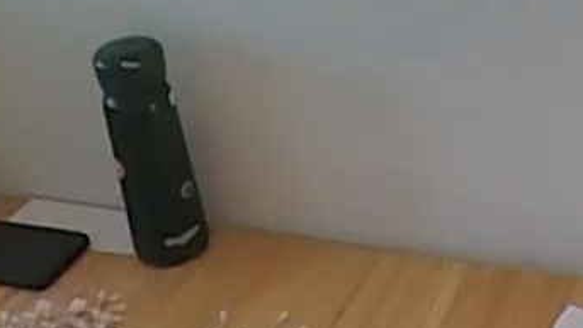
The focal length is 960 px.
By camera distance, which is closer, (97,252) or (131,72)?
(131,72)

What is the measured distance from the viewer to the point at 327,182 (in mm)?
766

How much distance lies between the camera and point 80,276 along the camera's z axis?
32.02 inches

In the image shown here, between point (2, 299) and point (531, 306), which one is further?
point (2, 299)

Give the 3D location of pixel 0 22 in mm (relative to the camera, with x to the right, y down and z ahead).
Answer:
(-257, -126, 875)

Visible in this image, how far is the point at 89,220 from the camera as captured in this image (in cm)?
87.0

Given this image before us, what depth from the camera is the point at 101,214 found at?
870 millimetres

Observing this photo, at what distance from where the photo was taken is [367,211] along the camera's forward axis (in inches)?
29.85

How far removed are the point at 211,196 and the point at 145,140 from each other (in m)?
0.093

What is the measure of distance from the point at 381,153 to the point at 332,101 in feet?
0.179

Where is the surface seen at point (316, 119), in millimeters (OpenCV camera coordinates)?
(20, -34, 746)

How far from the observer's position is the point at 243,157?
0.812 meters

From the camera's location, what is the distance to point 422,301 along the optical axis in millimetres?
695

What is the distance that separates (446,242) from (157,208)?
235mm

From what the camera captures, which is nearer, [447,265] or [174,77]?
[447,265]

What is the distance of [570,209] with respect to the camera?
2.169ft

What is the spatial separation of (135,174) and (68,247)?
11.0cm

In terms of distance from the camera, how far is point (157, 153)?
0.786 meters

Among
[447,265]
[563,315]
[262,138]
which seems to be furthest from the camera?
[262,138]

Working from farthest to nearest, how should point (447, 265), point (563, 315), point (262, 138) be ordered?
1. point (262, 138)
2. point (447, 265)
3. point (563, 315)

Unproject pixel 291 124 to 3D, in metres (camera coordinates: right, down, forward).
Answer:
(0.000, -0.031, 0.762)

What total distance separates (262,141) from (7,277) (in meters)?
0.245

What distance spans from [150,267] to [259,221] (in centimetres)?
9.7
